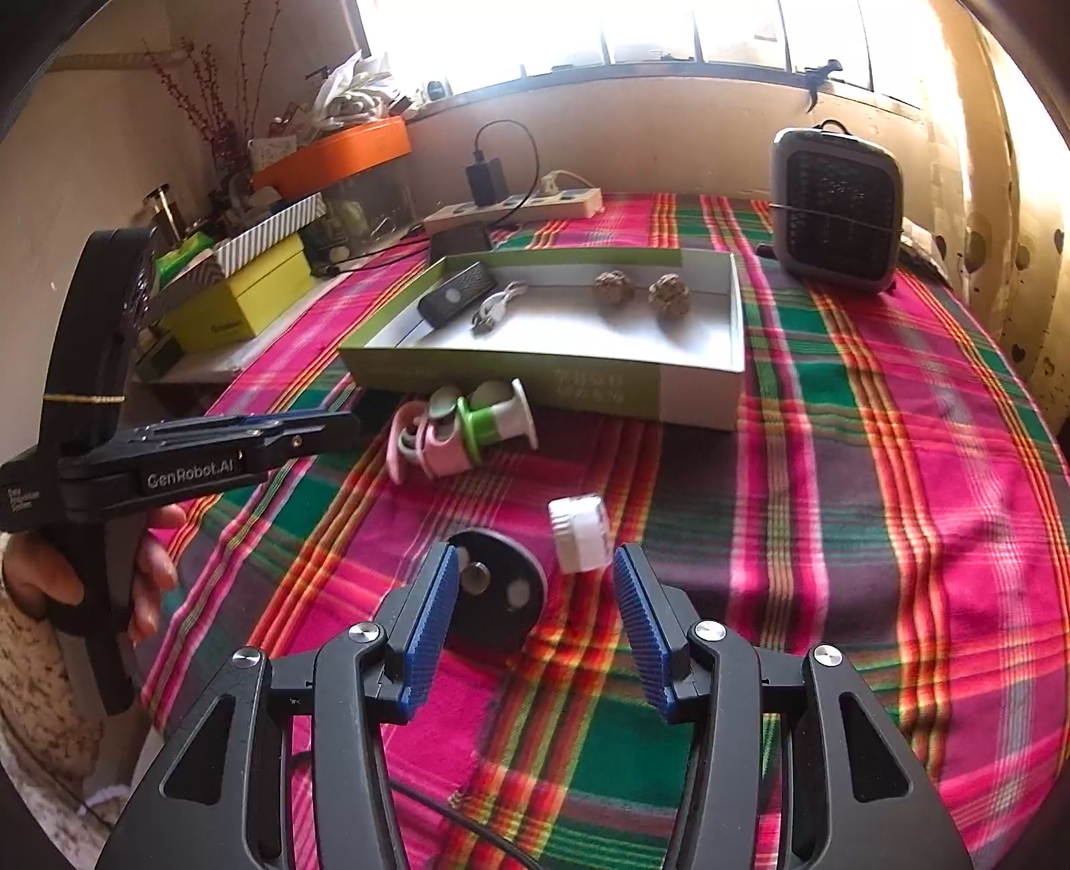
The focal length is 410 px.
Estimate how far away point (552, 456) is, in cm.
19.5
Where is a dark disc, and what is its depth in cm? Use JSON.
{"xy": [497, 595], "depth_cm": 13.5}
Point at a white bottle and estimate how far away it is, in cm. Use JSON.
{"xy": [580, 532], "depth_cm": 13.5}
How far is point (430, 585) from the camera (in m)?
0.096
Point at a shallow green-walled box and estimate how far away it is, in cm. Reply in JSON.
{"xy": [602, 391], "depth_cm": 19.3}
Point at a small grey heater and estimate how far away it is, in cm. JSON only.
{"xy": [836, 207], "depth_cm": 21.0}
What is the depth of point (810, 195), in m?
0.219
